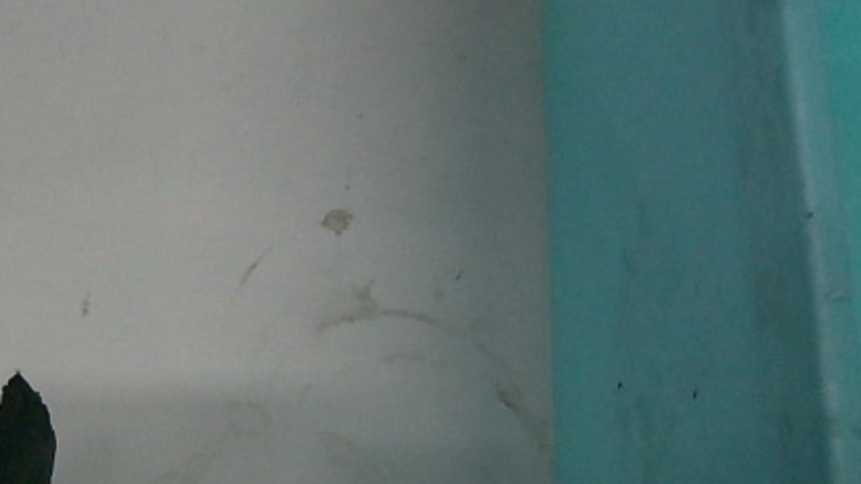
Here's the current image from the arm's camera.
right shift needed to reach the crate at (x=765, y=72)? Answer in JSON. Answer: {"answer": true}
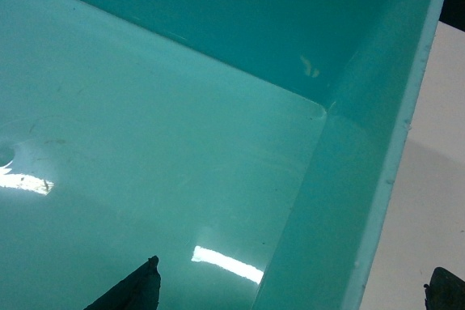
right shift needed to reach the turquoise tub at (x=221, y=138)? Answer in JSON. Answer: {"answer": false}
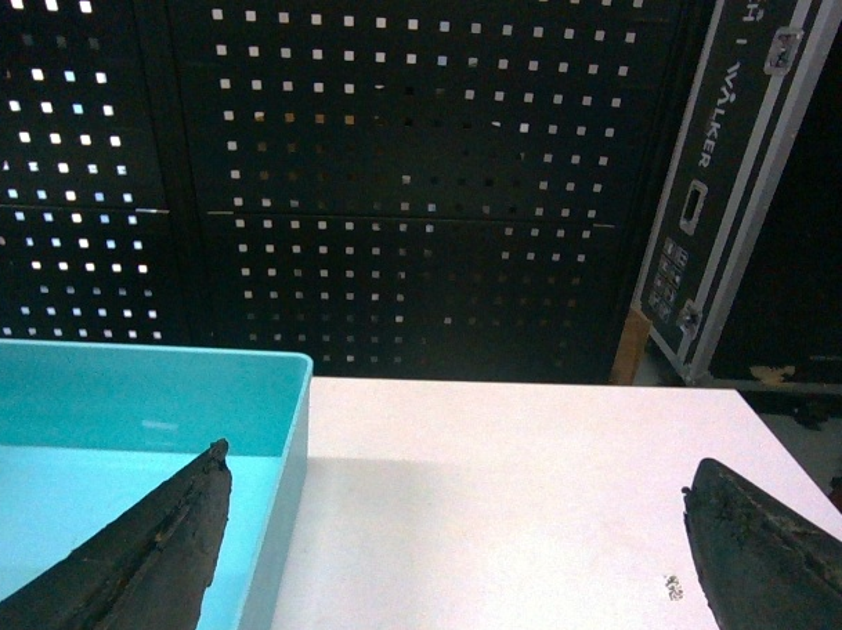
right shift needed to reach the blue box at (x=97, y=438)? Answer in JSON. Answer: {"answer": false}
